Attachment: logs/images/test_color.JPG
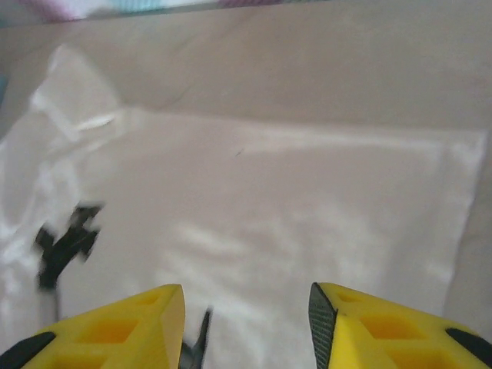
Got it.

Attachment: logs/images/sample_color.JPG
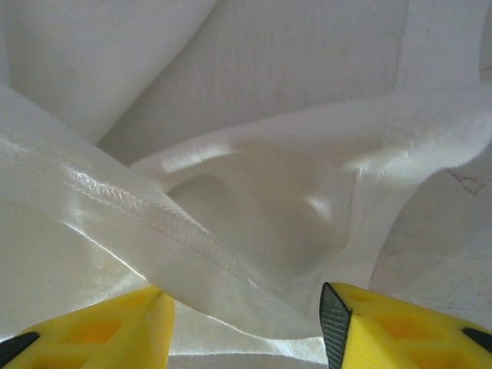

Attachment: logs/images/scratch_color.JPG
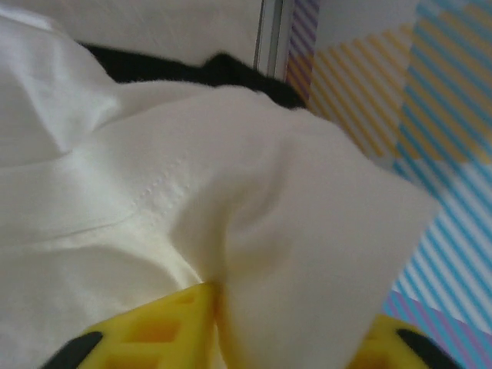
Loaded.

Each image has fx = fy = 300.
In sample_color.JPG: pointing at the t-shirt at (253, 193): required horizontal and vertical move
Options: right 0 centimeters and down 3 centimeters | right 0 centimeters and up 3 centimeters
right 0 centimeters and up 3 centimeters
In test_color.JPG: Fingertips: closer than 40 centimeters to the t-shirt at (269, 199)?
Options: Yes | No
Yes
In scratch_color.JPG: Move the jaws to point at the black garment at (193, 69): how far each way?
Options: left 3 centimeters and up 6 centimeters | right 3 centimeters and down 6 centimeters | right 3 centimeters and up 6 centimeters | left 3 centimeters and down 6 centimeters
left 3 centimeters and up 6 centimeters
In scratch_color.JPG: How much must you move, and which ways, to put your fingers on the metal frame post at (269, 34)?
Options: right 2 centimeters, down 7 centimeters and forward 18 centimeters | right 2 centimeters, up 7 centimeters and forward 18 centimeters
right 2 centimeters, up 7 centimeters and forward 18 centimeters
